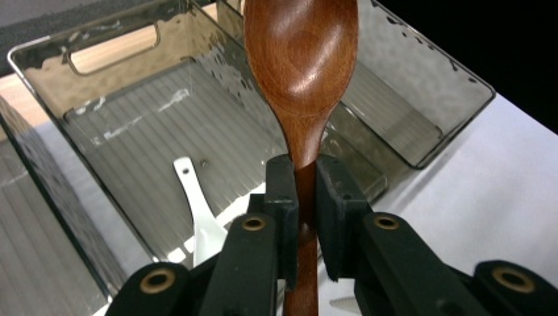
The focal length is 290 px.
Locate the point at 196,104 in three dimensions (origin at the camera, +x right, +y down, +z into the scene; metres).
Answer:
(-0.088, -0.057, 0.304)

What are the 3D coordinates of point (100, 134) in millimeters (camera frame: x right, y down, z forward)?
(-170, -22, 270)

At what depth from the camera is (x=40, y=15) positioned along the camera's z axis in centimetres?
125.3

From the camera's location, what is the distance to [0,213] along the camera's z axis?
22.5 cm

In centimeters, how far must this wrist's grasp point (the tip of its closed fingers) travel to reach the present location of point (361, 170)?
11.8

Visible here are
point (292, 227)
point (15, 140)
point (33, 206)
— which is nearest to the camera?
point (292, 227)

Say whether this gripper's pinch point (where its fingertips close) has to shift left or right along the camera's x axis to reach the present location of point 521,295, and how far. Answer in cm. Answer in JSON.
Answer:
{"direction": "right", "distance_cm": 3.2}

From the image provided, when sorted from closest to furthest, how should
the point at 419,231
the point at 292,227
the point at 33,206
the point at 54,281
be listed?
the point at 292,227, the point at 54,281, the point at 33,206, the point at 419,231

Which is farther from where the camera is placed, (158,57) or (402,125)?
(402,125)

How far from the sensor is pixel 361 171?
0.719 feet

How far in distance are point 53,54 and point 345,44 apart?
0.256 metres

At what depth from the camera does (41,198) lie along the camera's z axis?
0.235 metres

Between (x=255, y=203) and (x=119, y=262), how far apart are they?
7.57 inches

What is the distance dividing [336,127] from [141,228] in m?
0.185

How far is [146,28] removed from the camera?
10.94 inches

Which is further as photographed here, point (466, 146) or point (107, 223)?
point (466, 146)

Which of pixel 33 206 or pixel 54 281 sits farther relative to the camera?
pixel 33 206

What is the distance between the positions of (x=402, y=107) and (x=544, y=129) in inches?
7.88

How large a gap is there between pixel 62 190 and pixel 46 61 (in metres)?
0.110

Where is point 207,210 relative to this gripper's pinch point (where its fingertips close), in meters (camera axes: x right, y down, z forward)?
(-0.069, 0.035, 0.124)

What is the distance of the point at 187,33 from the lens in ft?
1.024

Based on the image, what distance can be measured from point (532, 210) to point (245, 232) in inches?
14.97

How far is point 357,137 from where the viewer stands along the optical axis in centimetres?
23.5

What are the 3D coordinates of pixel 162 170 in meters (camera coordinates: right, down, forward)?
(-0.107, 0.011, 0.263)

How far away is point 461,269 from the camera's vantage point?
0.874 ft

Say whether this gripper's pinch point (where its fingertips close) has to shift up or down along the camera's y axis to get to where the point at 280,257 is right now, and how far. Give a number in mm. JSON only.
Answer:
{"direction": "down", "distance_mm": 18}

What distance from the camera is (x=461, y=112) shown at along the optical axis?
31.3cm
